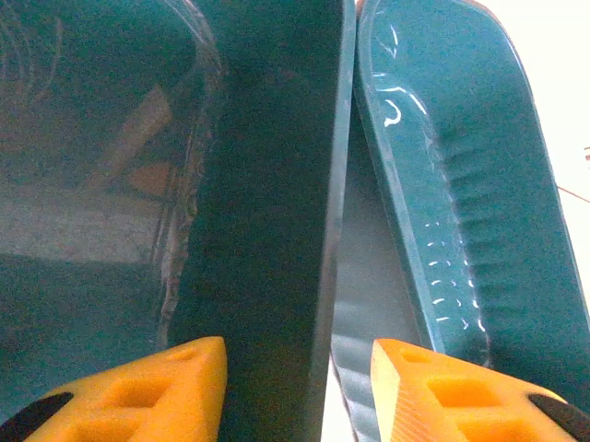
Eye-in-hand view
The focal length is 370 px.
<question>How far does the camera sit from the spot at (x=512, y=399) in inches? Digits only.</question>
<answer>2.4</answer>
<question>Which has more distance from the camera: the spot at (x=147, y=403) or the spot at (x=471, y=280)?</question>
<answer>spot at (x=471, y=280)</answer>
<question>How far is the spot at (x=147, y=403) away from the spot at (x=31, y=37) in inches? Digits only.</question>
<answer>4.5</answer>
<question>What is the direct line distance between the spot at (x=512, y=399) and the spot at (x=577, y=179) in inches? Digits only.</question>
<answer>22.9</answer>
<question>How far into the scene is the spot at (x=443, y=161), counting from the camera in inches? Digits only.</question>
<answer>10.3</answer>
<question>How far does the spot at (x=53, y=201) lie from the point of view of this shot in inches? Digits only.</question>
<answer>4.3</answer>
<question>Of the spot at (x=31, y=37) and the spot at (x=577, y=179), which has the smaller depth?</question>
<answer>spot at (x=31, y=37)</answer>
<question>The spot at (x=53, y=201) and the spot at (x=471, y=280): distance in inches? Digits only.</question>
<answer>10.1</answer>
